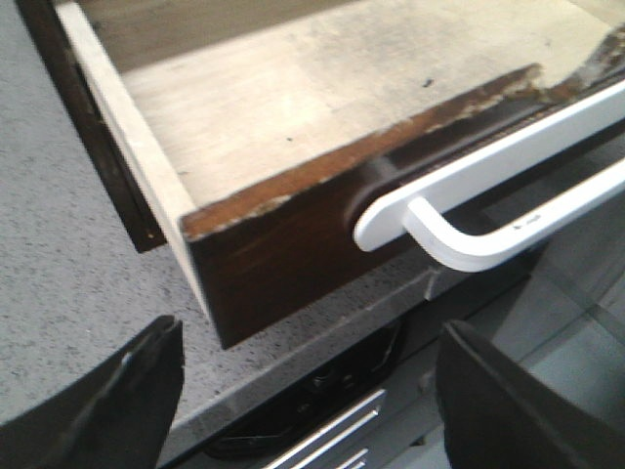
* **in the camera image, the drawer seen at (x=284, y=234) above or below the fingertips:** above
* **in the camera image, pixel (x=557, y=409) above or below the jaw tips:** below
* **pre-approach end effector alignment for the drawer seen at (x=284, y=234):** 8 mm left, then 14 mm up
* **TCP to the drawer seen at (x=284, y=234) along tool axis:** 40 mm
